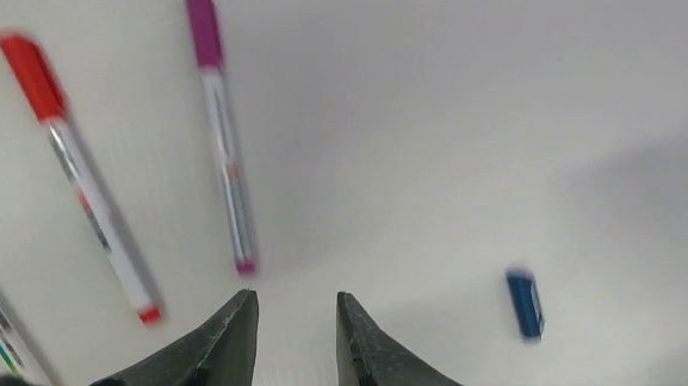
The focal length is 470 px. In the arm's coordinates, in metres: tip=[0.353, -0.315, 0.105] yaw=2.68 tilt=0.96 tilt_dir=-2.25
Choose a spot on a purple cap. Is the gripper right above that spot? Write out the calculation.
Purple cap: pixel (202, 11)
Where the gripper would land: (267, 292)
Offset right in the image: about -0.035 m
Offset up in the image: about 0.136 m
Image right, in the arm's axes = (cos(yaw), sin(yaw)) = (cos(2.68), sin(2.68)) = (-0.895, 0.445)
Image up, in the arm's axes = (-sin(yaw), cos(yaw)) = (-0.445, -0.895)
Move = offset right * image right + offset up * image up = -0.035 * (-0.895, 0.445) + 0.136 * (-0.445, -0.895) = (-0.029, -0.137) m
Target = tip + move = (0.353, -0.315) + (-0.029, -0.137) = (0.324, -0.452) m
Length of the move = sqrt((-0.029)^2 + (-0.137)^2) = 0.140 m
Lined up (within 0.02 m)? 0.140 >= 0.02, so no
